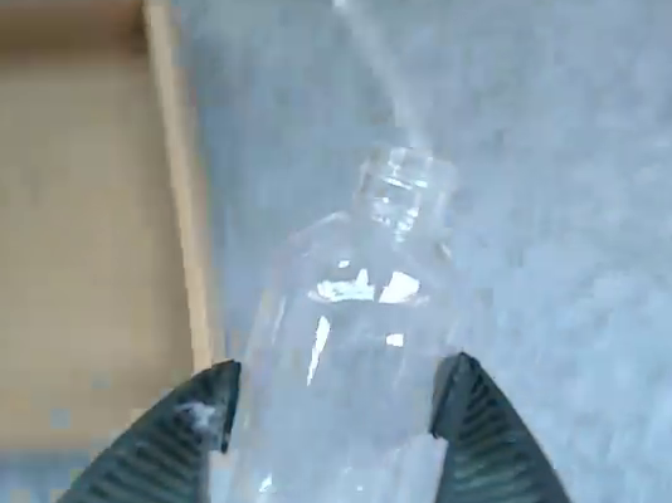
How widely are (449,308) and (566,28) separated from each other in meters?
0.115

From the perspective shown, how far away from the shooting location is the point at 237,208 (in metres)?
0.224

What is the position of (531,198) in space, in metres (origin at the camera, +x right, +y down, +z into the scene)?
(0.077, -0.021, 0.225)

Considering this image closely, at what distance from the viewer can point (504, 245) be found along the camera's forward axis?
0.227 metres

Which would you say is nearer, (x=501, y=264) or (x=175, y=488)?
(x=175, y=488)

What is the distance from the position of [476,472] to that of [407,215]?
13.7 cm

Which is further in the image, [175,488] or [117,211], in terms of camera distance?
[117,211]

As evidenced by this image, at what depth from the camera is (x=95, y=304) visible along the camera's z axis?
226 millimetres

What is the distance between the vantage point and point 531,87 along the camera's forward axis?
0.724ft

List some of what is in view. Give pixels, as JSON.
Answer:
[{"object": "bare bottle", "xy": [350, 293]}]

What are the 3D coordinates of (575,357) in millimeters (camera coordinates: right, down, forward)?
(97, 43, 232)

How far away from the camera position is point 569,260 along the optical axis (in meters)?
0.227

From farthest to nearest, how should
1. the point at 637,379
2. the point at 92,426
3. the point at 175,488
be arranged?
the point at 637,379 > the point at 92,426 > the point at 175,488

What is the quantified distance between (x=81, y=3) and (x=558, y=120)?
0.172 metres

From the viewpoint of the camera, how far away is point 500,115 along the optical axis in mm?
221

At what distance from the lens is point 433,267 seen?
0.224 metres

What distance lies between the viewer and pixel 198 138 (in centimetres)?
22.0

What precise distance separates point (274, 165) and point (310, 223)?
0.026 meters
